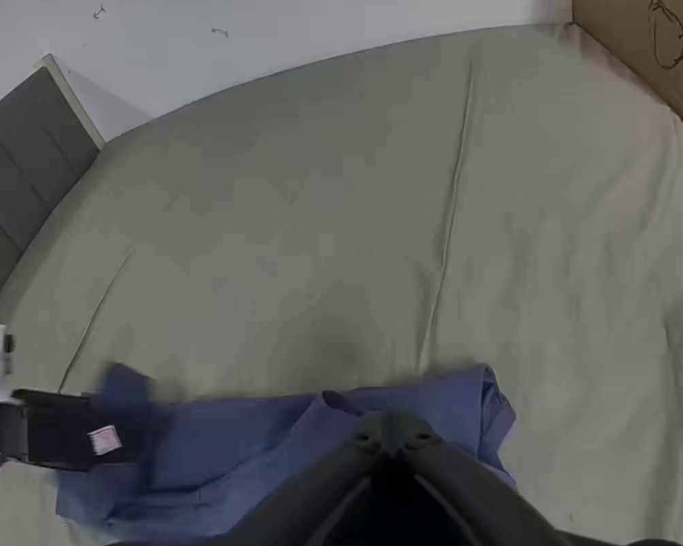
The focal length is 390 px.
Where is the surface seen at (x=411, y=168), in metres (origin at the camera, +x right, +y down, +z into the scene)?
(0.091, -0.138, 0.491)

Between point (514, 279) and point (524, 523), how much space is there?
312 mm

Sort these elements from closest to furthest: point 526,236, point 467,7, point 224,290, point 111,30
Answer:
point 526,236 < point 224,290 < point 467,7 < point 111,30

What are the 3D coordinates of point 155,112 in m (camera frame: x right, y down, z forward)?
(-0.605, -0.498, 1.080)

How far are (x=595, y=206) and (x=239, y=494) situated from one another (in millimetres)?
444

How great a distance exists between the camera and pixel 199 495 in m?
0.277

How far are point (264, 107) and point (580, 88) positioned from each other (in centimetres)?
64.1

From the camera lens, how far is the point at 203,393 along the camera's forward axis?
0.369m

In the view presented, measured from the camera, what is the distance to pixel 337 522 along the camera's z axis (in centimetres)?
6.8

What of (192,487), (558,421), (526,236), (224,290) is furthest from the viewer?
(224,290)

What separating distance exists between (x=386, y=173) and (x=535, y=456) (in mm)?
384

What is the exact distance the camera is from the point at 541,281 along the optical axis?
32.7 cm

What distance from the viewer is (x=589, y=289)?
30.3 centimetres

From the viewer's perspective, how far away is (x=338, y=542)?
68 millimetres

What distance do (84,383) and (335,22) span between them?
94.1cm

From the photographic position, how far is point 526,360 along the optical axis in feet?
0.941

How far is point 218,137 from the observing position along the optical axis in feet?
2.515

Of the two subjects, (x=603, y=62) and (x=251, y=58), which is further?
(x=251, y=58)

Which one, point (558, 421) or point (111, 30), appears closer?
point (558, 421)

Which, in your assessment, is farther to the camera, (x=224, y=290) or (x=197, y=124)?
(x=197, y=124)

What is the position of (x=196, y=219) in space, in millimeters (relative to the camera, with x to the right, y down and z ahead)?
(-227, -81, 577)

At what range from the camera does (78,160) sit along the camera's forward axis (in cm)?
103.3

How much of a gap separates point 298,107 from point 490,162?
0.449 m
